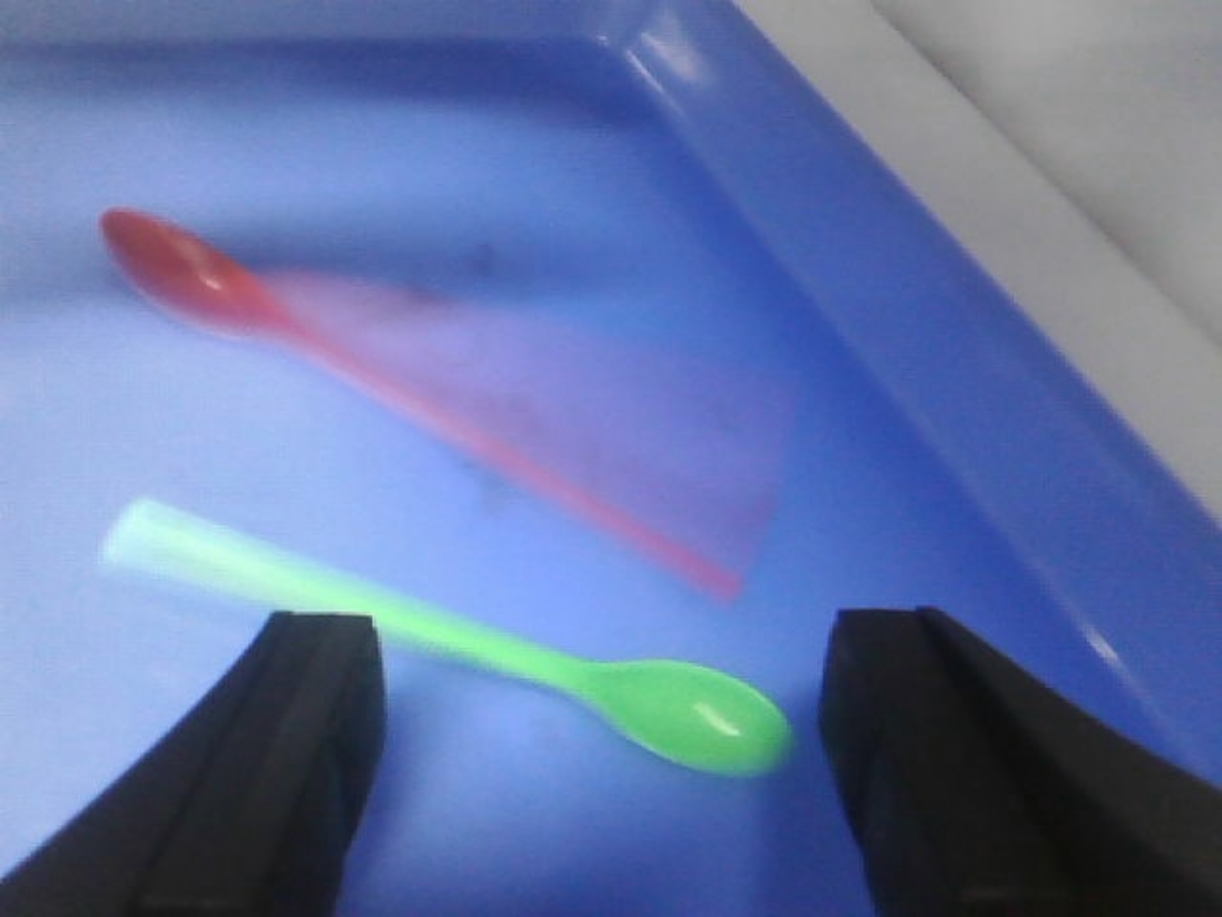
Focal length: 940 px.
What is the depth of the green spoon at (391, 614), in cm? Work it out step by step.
Real size ~ 12.5 cm
Edge pixels: (117, 523), (789, 748)
Size in pixels = sqrt((789 - 117)**2 + (748 - 523)**2) = 709 px
Depth = focal length * real size / size in pixels = 940 * 12.5 / 709 = 16.6 cm
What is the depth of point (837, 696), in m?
0.106
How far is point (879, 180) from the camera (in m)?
0.218
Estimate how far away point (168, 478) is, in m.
0.172
